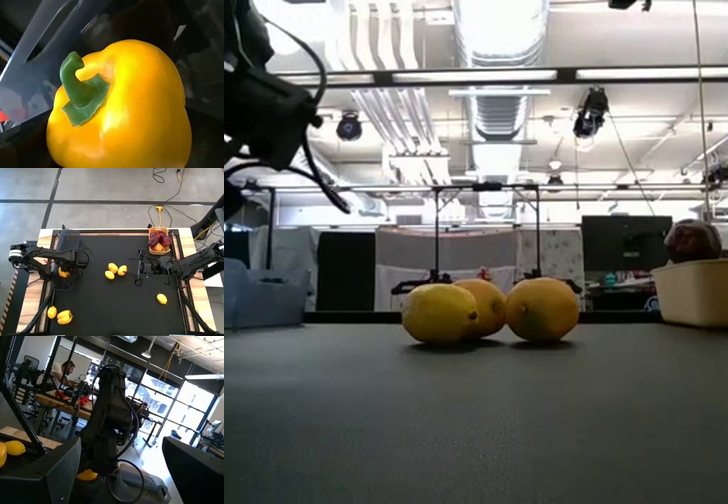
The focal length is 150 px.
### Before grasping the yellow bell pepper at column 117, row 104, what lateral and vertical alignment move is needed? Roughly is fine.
left 1 centimeter; up 3 centimeters

